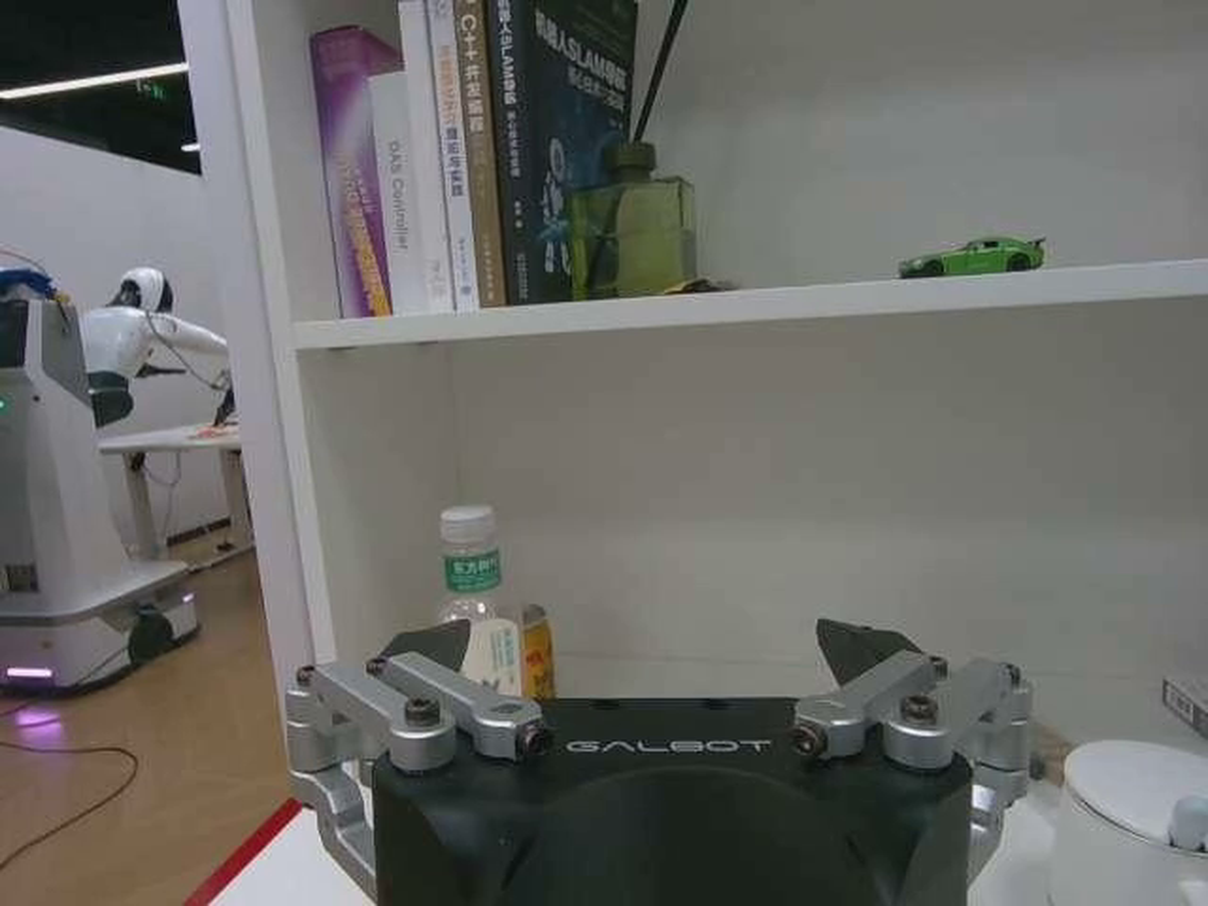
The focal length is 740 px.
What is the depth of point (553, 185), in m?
0.536
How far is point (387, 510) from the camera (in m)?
0.622
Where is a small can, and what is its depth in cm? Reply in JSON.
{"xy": [538, 640], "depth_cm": 62.5}
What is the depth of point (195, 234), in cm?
447.3
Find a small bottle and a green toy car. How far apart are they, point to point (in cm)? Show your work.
Small bottle: pixel (631, 225), depth ≈ 55.2 cm
Green toy car: pixel (995, 253), depth ≈ 44.9 cm
Difference across the image ≈ 22.4 cm
Depth difference = 55.2 − 44.9 = 10.3 cm
Distance = √(difference across the image² + depth difference²) = √(22.4² + 10.3²) = 24.7 cm
